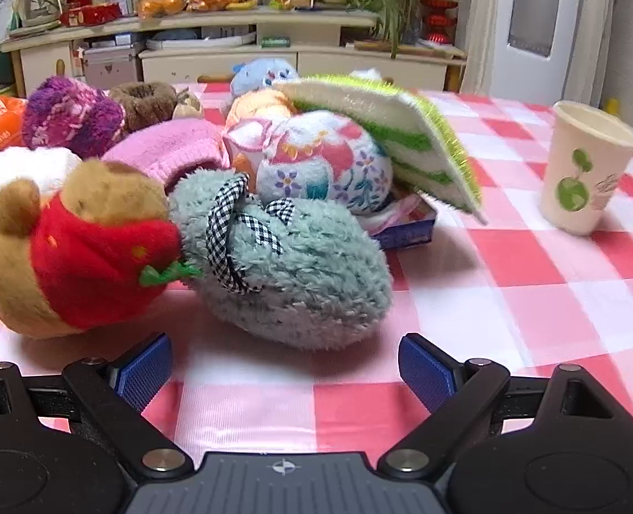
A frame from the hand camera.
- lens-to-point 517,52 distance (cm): 109.2
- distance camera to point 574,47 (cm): 99.3
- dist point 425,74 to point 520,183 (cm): 106.4
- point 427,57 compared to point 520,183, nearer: point 520,183
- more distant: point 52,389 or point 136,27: point 136,27
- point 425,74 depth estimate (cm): 122.9
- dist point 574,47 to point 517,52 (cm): 19.8
